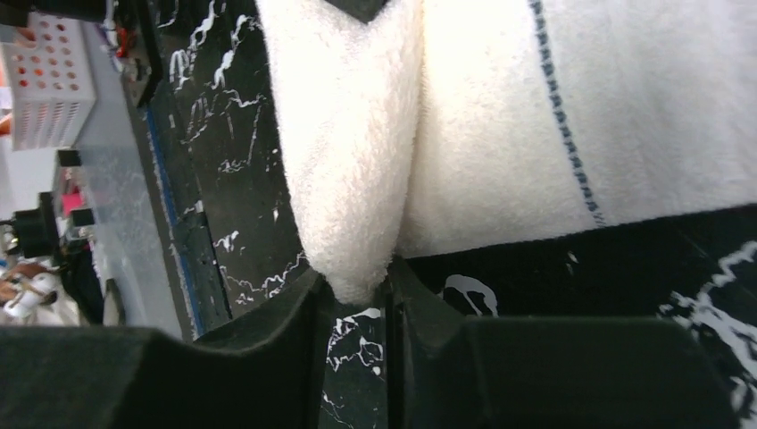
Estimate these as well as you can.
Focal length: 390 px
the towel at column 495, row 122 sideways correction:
Right by 3.8 cm.
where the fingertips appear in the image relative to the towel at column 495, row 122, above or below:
Below.
